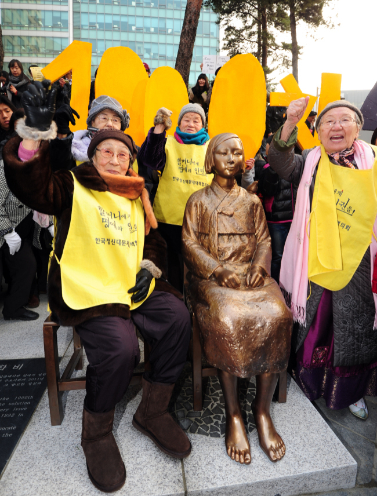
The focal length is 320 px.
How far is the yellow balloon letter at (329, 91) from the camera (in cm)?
264.3
